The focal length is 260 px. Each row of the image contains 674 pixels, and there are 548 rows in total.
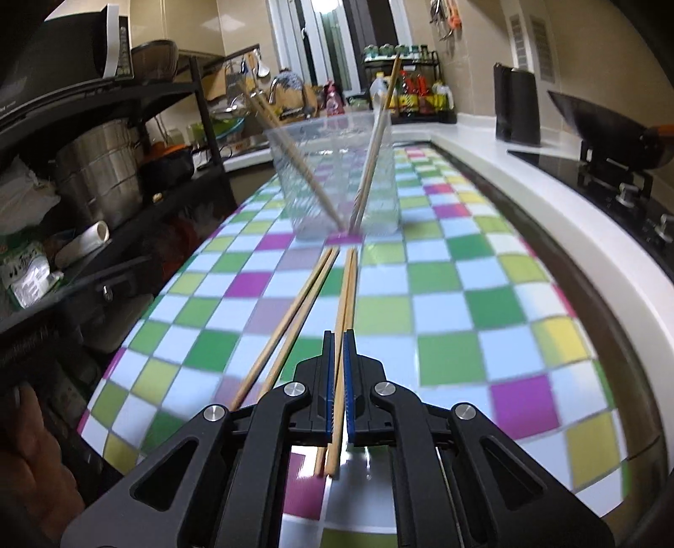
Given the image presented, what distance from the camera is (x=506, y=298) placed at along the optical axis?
19.6 centimetres

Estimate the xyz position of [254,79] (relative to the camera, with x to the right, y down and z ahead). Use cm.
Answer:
(-47.0, -112.3, 110.8)

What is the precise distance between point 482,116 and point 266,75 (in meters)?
1.153

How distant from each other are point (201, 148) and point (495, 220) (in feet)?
3.379

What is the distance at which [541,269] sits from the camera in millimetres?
213

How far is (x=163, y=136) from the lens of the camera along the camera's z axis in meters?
0.861

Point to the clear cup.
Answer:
(332, 177)

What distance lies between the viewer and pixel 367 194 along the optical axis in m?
0.303

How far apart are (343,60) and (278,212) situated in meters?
1.329

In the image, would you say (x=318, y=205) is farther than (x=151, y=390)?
Yes

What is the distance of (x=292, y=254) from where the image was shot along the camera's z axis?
324 mm

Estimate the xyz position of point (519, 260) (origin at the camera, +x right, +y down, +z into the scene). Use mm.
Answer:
(197, -17, 228)

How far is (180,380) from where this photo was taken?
0.186m

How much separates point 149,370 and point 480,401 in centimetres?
28.6

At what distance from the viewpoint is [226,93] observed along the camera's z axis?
1160 mm

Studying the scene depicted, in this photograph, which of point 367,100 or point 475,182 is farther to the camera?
point 367,100

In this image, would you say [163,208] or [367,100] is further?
[367,100]

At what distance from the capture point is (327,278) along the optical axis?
10.56 inches
